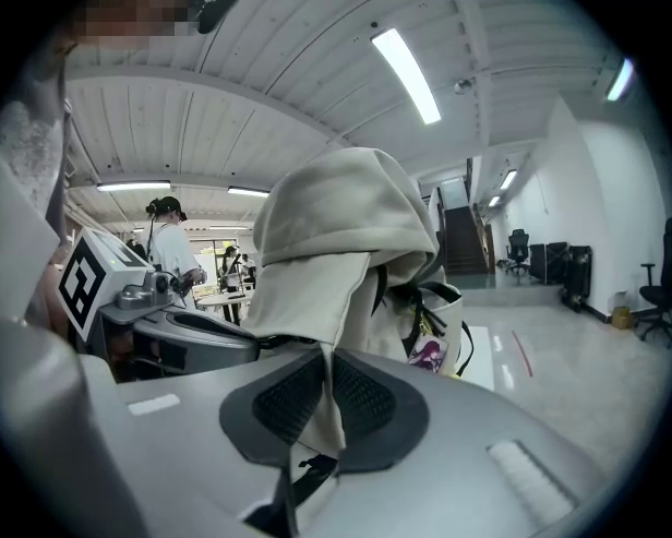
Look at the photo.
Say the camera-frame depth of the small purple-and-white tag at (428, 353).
That's 0.182 m.
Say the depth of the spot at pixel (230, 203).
That's 3.477 m.
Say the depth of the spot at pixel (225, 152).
That's 1.836 m.
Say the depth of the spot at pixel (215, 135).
That's 1.473 m.
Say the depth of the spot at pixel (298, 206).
That's 0.182 m.
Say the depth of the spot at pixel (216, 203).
That's 3.283 m.
